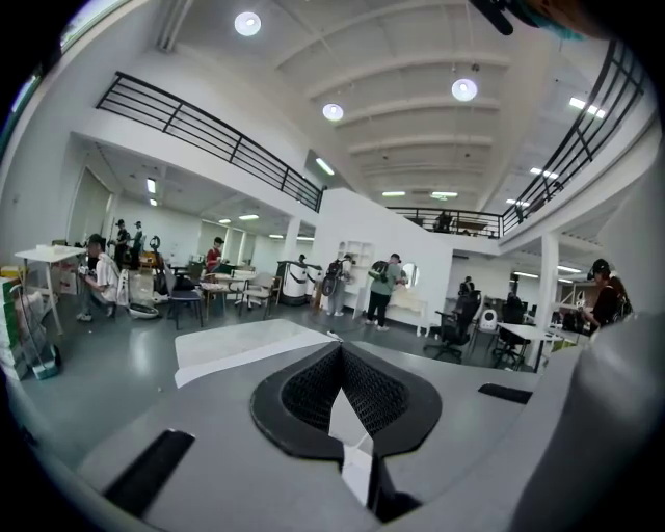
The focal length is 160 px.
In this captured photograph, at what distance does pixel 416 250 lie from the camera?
351.9cm

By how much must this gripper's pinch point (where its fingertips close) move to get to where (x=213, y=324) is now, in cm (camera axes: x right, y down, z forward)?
(-174.7, 80.7, 173.1)

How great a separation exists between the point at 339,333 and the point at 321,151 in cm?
551.9

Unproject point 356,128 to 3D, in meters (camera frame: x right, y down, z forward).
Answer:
(0.779, -4.878, 4.536)

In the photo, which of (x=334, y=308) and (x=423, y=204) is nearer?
(x=334, y=308)

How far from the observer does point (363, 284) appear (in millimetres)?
3901

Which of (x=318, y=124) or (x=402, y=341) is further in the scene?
(x=318, y=124)

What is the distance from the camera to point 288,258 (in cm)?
429.8

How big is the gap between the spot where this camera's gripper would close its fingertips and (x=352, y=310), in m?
4.266

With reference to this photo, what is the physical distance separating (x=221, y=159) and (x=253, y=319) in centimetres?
310.0

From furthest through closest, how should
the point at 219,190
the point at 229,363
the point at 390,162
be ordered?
the point at 390,162
the point at 219,190
the point at 229,363

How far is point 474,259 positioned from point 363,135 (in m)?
5.999

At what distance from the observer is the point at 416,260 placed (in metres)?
3.495

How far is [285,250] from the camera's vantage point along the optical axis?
433.3cm

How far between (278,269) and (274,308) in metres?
0.980

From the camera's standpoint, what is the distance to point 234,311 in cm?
245.4

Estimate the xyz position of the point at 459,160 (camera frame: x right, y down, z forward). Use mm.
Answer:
(4753, -3985, 4384)

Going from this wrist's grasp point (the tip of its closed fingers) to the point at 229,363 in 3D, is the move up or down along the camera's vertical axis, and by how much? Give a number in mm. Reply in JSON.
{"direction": "down", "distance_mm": 289}

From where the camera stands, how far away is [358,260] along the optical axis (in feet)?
13.239

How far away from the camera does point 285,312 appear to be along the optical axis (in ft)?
10.165

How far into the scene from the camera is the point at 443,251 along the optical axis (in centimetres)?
324.7

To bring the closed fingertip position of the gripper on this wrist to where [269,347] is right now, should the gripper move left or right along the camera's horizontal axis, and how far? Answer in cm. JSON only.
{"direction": "left", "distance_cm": 29.2}

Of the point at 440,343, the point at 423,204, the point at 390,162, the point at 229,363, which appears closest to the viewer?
the point at 229,363

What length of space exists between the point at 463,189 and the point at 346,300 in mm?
7452

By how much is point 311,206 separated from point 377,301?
390.3cm

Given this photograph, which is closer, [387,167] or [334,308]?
[334,308]

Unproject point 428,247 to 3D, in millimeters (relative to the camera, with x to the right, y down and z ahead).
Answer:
(2220, -404, 3399)
